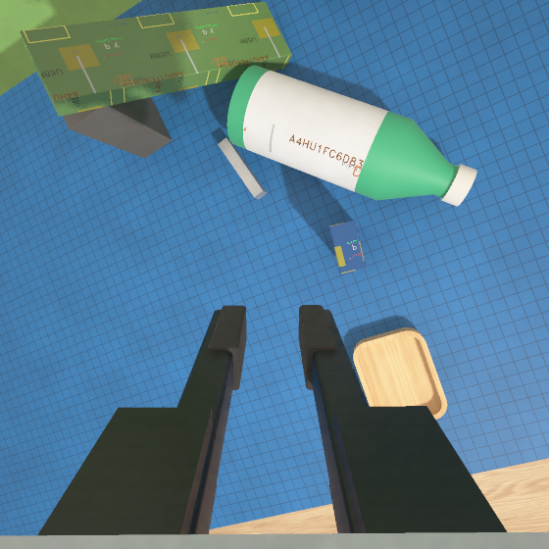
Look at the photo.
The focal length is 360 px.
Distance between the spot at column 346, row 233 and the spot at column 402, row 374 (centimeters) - 15.4 cm
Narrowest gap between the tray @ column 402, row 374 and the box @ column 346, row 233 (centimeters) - 6.8 cm
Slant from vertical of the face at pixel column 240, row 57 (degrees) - 52 deg
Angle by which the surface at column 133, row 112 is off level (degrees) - 90 deg
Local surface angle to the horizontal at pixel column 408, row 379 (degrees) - 0 deg
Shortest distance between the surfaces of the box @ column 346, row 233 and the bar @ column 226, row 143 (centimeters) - 7.6 cm
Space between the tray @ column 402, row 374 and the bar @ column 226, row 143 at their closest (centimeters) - 16.9 cm
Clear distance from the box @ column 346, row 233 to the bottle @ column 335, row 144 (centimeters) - 2.3 cm
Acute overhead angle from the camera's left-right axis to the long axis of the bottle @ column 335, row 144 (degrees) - 23 deg
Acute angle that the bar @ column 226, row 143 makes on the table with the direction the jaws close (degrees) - 55 deg
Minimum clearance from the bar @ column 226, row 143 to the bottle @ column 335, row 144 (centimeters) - 0.7 cm
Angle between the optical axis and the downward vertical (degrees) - 14 deg
